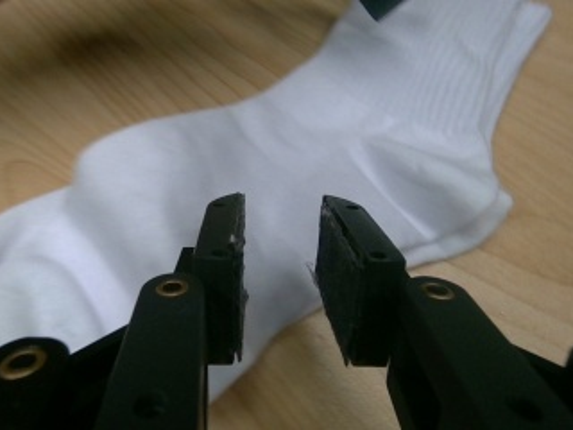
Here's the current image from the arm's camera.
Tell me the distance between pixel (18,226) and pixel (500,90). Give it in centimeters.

They're about 20.6 cm apart.

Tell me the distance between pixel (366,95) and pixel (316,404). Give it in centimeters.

They're about 12.5 cm apart.

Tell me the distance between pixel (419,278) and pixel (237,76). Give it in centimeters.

They're about 13.4 cm apart.

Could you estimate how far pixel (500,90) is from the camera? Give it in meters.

0.180 m, roughly.

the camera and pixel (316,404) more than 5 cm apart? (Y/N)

Y

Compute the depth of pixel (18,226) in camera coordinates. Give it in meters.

Close to 0.134 m.

